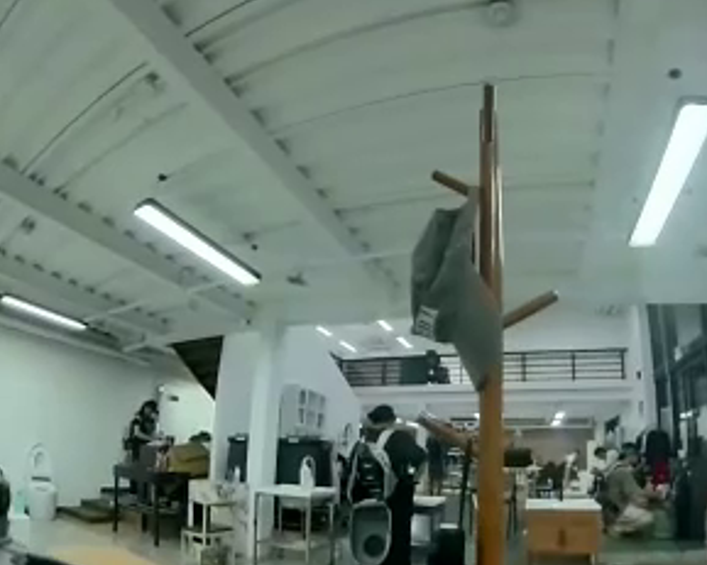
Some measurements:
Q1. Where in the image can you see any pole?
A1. (490, 463)

